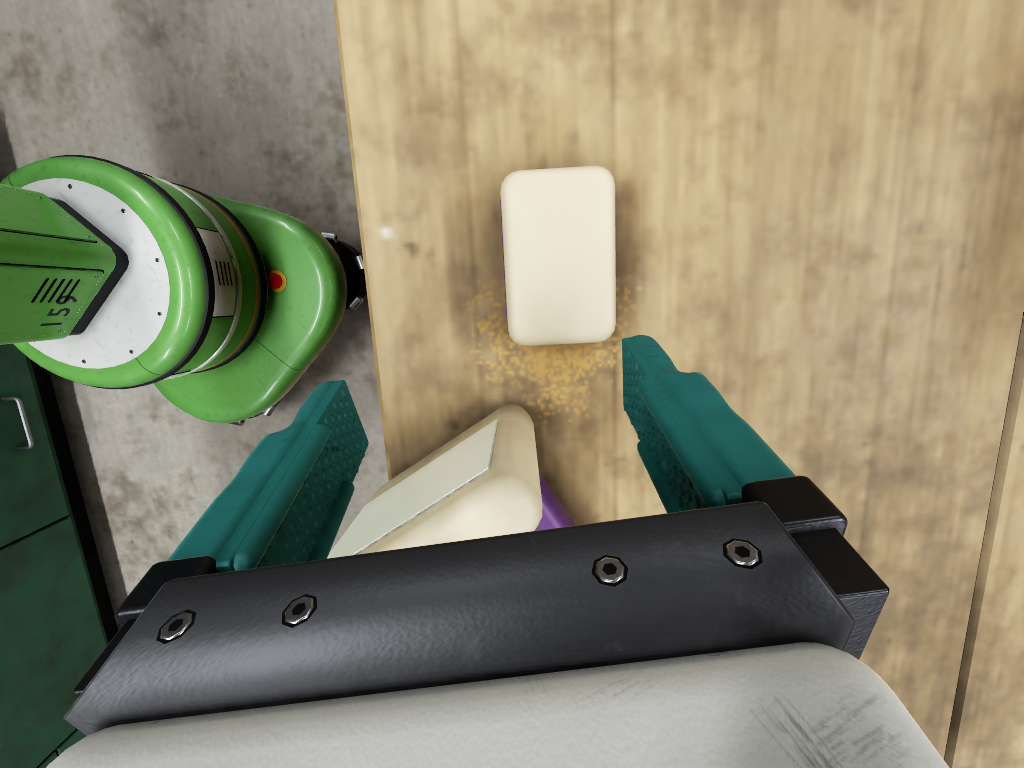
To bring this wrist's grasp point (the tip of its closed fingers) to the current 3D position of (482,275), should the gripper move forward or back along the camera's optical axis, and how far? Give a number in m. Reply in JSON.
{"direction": "forward", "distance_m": 0.172}

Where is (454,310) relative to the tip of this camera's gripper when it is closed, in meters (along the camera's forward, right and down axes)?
(0.178, -0.036, -0.060)

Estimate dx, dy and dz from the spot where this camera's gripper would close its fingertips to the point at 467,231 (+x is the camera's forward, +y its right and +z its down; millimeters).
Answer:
(166, -25, -116)

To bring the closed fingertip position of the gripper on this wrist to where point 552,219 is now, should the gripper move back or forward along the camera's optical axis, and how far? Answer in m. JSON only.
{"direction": "forward", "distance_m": 0.114}

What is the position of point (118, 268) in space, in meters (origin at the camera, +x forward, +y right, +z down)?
(0.704, -0.644, -0.189)

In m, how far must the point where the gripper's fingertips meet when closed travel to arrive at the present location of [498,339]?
0.185

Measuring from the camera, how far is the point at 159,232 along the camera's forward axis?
2.328ft

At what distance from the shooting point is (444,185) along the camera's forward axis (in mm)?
313

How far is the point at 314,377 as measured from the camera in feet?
4.152

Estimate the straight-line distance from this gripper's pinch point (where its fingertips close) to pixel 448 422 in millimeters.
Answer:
202

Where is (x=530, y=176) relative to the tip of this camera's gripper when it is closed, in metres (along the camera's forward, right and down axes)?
(0.110, 0.020, -0.130)

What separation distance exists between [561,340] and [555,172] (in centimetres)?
10.3

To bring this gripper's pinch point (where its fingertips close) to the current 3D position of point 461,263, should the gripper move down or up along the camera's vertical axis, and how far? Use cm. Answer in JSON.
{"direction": "up", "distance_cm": 9.4}

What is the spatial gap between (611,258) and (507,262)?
0.066 m

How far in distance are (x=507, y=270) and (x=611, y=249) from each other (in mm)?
67

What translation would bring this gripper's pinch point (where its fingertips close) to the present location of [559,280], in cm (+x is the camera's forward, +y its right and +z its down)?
(12.1, 3.9, -6.9)

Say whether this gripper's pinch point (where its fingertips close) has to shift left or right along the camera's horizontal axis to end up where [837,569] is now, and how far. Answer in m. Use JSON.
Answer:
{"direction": "right", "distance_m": 0.057}

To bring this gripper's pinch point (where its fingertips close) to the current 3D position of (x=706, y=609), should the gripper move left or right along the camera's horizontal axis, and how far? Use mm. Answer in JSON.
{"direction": "right", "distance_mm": 32}

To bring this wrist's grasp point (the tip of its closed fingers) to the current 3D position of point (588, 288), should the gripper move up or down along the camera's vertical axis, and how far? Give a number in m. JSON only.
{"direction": "up", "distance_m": 0.064}

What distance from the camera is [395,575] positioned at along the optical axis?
63mm
